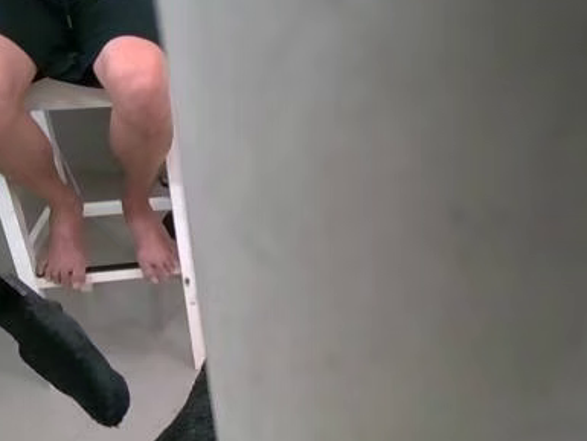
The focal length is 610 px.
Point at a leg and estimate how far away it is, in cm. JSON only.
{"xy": [130, 66], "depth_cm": 101.1}
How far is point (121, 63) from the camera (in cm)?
101.1
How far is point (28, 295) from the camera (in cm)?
23.1
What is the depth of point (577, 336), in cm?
5.0
